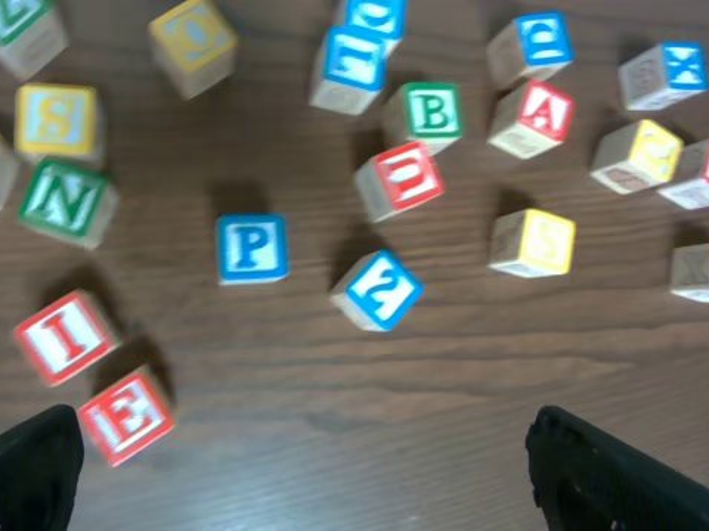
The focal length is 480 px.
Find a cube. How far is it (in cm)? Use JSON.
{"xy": [377, 292], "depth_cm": 23.0}
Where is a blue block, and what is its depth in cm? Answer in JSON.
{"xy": [253, 233], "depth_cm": 22.1}
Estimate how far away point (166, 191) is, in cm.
24.4
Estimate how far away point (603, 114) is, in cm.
30.7
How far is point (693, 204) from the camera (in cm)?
30.6
